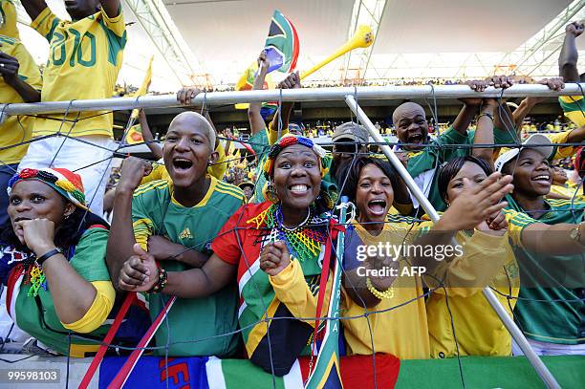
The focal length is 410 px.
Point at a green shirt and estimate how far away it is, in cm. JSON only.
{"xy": [197, 238], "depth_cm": 133.3}
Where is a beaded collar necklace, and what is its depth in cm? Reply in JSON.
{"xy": [295, 236], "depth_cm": 122.2}
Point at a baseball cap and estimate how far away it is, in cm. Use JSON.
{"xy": [528, 143], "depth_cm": 145.1}
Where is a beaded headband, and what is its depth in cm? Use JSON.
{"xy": [55, 183], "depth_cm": 118.6}
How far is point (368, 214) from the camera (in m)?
1.332
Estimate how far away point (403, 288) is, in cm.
119.4
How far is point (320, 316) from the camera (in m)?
1.074
